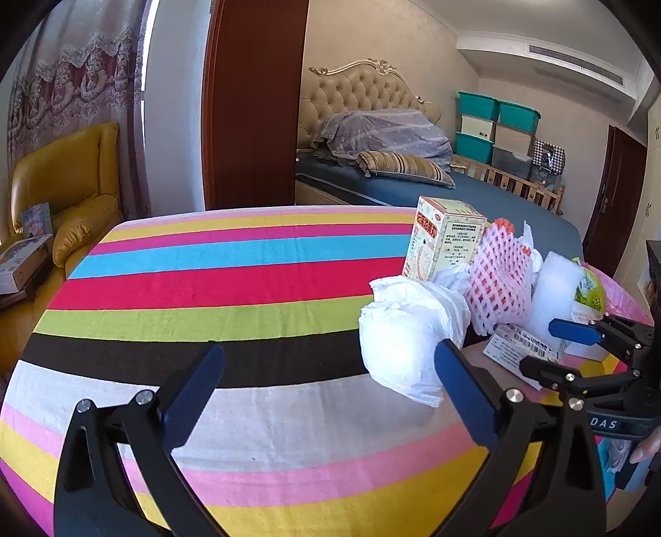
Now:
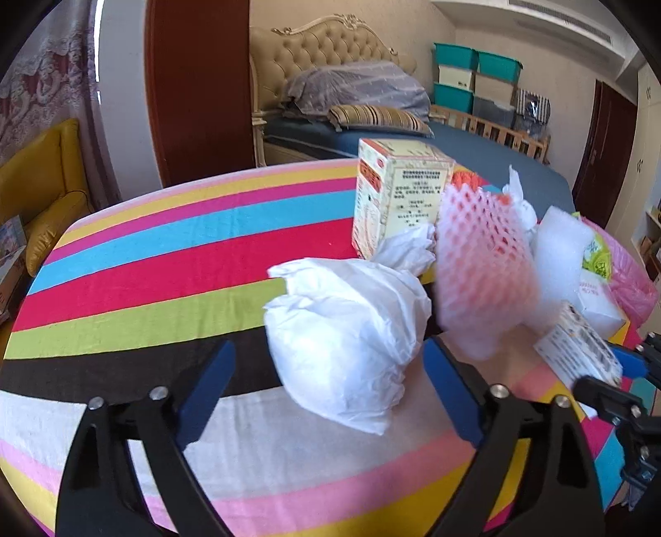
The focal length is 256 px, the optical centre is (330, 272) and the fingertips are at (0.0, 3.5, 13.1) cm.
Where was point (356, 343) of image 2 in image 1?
[430, 331]
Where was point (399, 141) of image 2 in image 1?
[448, 201]
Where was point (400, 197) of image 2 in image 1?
[448, 243]
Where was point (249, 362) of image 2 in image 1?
[331, 356]
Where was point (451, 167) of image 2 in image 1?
[483, 223]
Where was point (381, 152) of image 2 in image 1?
[438, 209]
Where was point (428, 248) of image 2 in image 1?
[467, 279]
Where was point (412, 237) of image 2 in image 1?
[456, 272]
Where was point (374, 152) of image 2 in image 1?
[432, 208]
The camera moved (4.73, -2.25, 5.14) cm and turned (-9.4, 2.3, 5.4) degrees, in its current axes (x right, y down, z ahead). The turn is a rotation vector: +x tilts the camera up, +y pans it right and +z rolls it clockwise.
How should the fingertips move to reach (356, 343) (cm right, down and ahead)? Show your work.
Same point in image 1: (430, 331)
Lens distortion: too large to triangulate
Estimated depth ≈ 10.2 cm
Right of the camera = (x - centre x) × depth / focal length = (356 - 330) × 10.2 / 256 = 1.0 cm
Down from the camera = (y - centre y) × depth / focal length = (343 - 272) × 10.2 / 256 = 2.8 cm
From the fingertips = (right, down, depth) - fingertips = (1.0, 2.8, 10.2) - (0.0, 3.5, 13.1) = (1.0, -0.7, -2.9) cm
Between the fingers? maybe
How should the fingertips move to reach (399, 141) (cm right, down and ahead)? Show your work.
Same point in image 1: (448, 201)
Lens distortion: too large to triangulate
Estimated depth ≈ 16.1 cm
Right of the camera ≈ 5.0 cm
Down from the camera ≈ -9.4 cm
From the fingertips = (right, down, depth) - fingertips = (5.0, -9.4, 16.1) - (0.0, 3.5, 13.1) = (5.0, -12.9, 3.0) cm
Between the fingers? no
